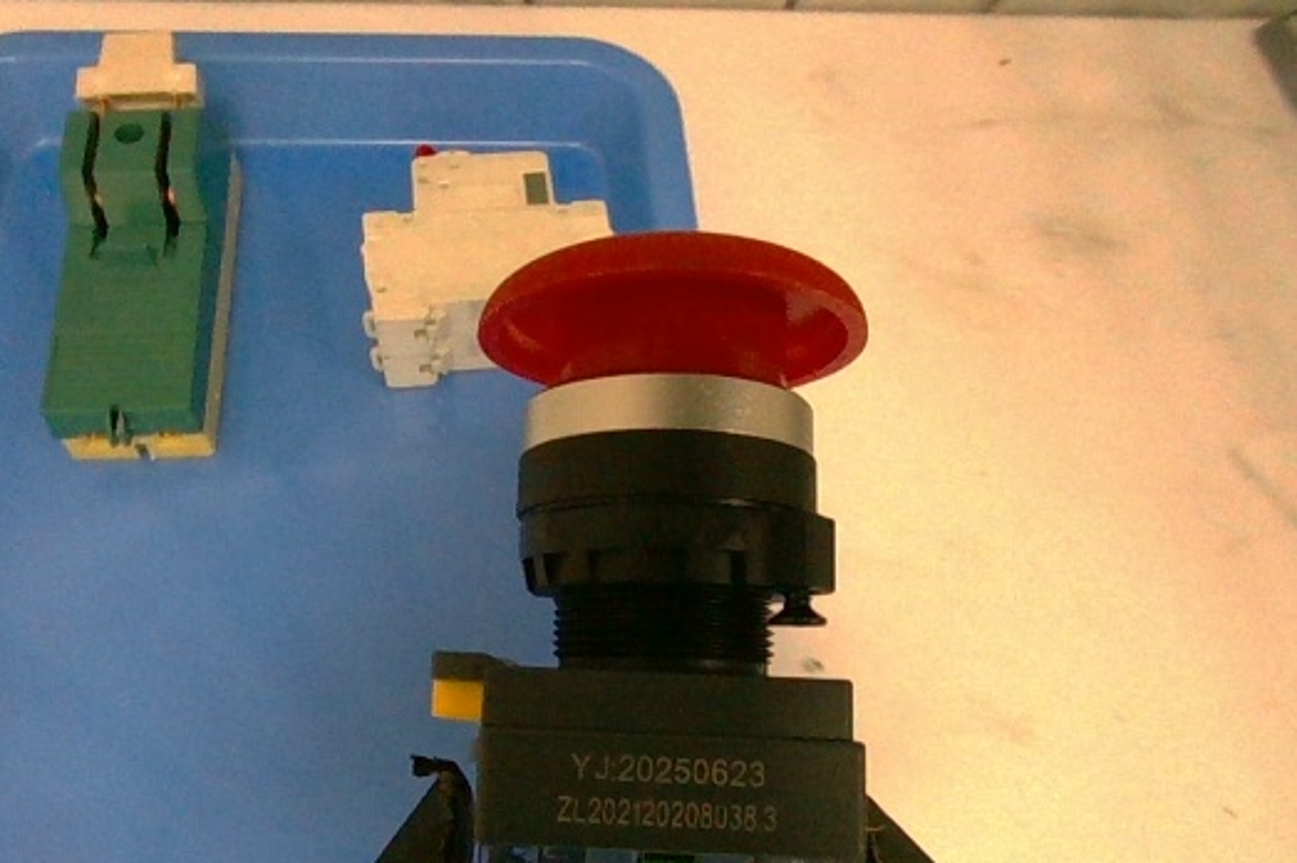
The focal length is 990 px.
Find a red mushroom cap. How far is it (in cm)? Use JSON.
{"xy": [675, 311], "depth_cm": 8.5}
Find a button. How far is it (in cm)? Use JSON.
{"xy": [670, 586], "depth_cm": 8.2}
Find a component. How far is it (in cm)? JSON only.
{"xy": [474, 271], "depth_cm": 29.6}
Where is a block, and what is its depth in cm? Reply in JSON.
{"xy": [137, 288], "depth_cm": 29.5}
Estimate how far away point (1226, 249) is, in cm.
37.2
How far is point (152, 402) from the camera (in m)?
0.280
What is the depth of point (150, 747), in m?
0.268
